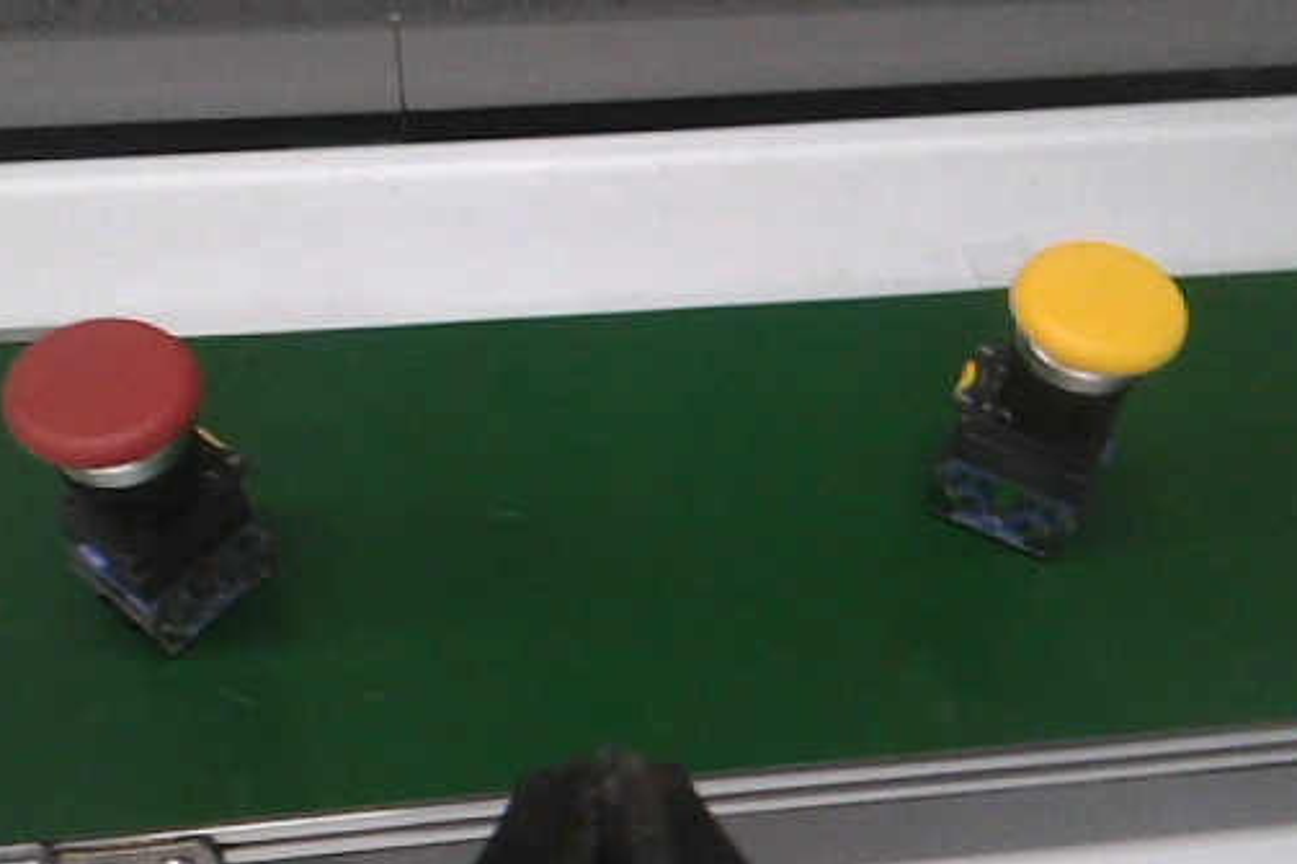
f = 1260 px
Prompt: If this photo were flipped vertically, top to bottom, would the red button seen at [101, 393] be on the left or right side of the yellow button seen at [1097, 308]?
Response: left

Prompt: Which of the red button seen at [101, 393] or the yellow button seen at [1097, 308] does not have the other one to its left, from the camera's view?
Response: the red button

